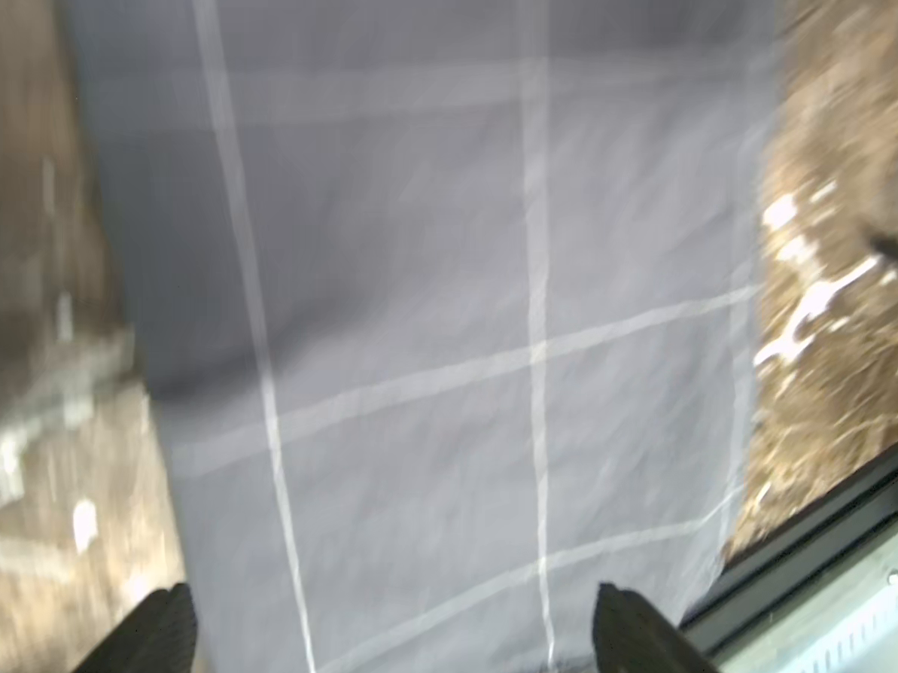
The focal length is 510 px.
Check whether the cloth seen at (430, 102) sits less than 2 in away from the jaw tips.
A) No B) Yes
A)
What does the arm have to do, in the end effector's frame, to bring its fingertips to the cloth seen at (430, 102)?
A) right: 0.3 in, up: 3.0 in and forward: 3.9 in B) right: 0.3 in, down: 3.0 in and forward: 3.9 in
A)
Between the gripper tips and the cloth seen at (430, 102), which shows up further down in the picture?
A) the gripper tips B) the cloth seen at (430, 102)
A)
